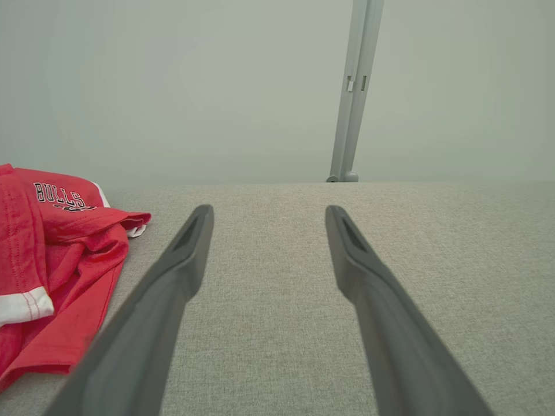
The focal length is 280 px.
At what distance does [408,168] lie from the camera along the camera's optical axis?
837mm

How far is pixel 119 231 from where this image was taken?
0.293 m

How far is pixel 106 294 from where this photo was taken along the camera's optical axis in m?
0.250

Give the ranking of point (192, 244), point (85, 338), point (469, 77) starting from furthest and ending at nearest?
point (469, 77)
point (85, 338)
point (192, 244)

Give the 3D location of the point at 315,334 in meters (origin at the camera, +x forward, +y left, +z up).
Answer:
(0.238, -0.031, -0.105)

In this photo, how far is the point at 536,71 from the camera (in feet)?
2.366

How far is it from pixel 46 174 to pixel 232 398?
314 mm

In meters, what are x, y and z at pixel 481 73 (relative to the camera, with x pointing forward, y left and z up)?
(0.710, -0.509, 0.338)

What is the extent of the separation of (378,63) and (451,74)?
19.3cm

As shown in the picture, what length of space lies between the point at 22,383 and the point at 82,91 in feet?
2.103

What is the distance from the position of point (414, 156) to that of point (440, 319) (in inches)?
25.97

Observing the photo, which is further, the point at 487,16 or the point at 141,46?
the point at 487,16

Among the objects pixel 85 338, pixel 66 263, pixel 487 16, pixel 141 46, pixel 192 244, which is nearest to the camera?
pixel 192 244

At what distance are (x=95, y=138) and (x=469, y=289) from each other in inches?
31.32

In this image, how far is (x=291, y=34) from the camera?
613mm

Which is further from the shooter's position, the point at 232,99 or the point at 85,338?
the point at 232,99

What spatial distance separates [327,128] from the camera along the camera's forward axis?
737 millimetres

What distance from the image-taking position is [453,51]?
2.222 ft

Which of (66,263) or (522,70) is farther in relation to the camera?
(522,70)

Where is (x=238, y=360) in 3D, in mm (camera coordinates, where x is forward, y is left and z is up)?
(217, 30, -117)

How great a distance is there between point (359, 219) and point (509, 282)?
164 millimetres

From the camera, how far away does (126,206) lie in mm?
397

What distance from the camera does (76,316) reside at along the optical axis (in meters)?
0.220
